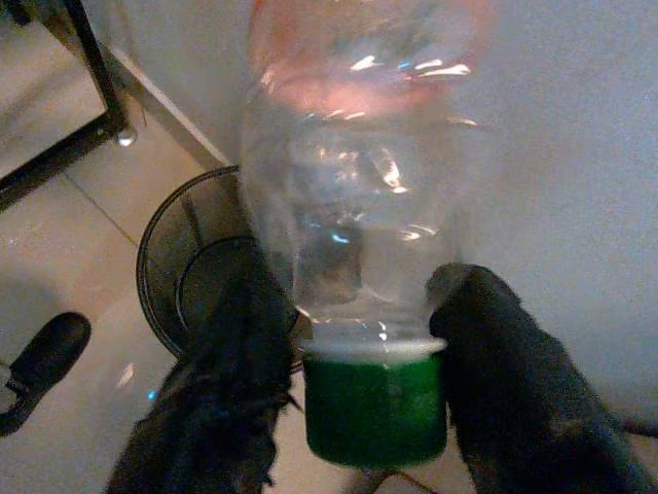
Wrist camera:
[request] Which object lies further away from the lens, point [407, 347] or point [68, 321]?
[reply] point [68, 321]
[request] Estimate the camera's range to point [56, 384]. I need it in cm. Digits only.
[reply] 61.5
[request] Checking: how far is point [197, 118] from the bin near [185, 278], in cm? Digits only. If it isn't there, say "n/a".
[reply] 25.6
